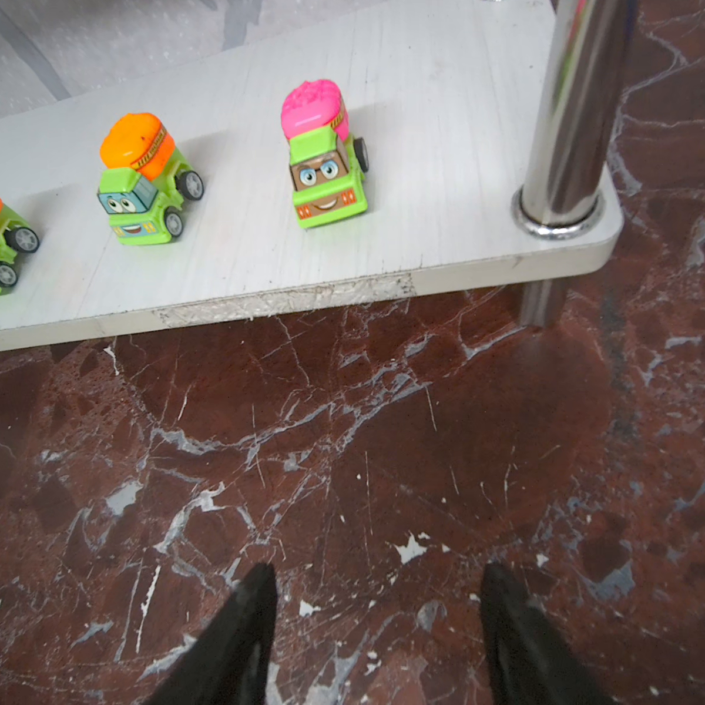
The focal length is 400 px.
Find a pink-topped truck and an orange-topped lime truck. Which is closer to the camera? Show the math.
Pink-topped truck: at (326, 155), depth ≈ 14.7 cm
Orange-topped lime truck: at (147, 184), depth ≈ 17.6 cm
Compare the depths: 14.7 < 17.6
Closer to the camera: pink-topped truck
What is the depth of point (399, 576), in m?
0.17
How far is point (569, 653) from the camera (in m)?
0.07
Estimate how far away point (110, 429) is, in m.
0.24
